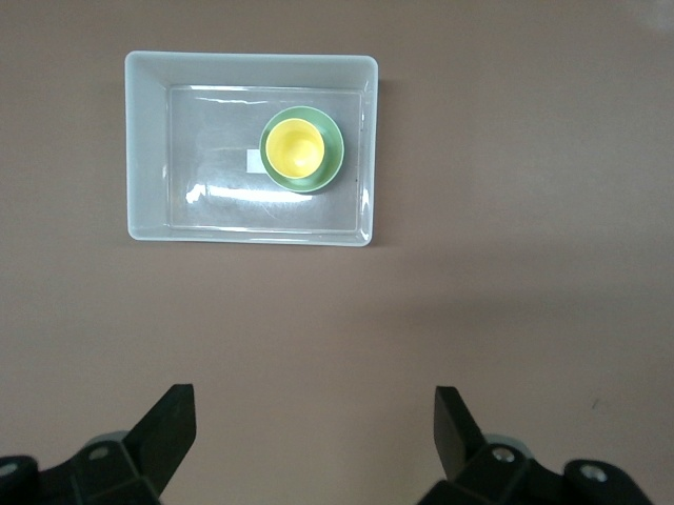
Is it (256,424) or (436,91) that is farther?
(256,424)

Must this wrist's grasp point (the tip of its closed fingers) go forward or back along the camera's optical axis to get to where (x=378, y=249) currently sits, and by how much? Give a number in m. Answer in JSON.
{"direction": "forward", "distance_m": 0.473}

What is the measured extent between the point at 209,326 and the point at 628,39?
2.542 ft

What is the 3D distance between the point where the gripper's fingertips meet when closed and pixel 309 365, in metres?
0.506

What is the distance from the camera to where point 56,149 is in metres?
0.623

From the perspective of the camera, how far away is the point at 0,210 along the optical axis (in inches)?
24.90

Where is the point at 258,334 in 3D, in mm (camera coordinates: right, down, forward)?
(-130, 123, 651)

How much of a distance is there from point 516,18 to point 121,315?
760 mm

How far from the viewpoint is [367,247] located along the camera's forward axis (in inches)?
25.11

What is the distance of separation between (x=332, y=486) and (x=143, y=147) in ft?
1.983

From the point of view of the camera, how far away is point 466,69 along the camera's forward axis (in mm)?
610

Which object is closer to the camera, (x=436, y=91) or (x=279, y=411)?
(x=436, y=91)

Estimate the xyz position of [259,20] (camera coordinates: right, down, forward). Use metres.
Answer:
(-0.121, -0.354, 0.605)

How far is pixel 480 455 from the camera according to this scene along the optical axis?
106mm

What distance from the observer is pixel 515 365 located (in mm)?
654

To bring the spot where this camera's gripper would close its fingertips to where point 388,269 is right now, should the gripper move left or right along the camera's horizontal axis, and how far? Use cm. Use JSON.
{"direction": "right", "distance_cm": 8.5}

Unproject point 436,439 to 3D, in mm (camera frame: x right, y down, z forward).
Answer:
(36, 68, 151)

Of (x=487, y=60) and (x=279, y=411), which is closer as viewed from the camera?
(x=487, y=60)

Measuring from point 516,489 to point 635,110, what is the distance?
0.717 m

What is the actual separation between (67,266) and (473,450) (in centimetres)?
70.7

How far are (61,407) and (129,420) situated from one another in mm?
112

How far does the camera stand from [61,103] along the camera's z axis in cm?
61.7

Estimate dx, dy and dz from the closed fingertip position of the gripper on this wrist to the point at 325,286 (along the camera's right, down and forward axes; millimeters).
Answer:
(-12, -16, 479)

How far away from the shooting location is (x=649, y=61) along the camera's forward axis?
0.607 m

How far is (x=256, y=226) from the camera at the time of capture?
2.083 feet
